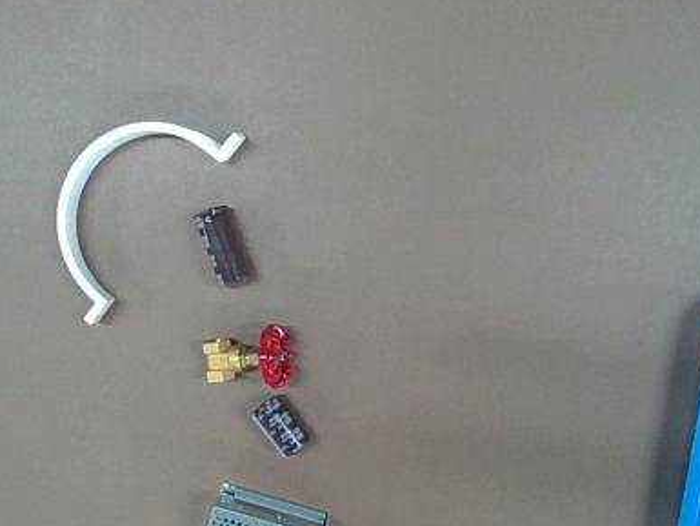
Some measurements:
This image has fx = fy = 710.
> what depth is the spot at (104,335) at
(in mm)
Somewhere near 598 millimetres.
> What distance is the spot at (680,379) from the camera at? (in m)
0.60 metres from the camera.
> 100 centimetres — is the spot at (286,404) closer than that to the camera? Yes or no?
Yes.
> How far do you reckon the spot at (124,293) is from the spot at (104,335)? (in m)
0.04 metres or so.
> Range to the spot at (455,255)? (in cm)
60 centimetres.
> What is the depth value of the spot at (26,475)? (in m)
Maybe 0.60 metres.
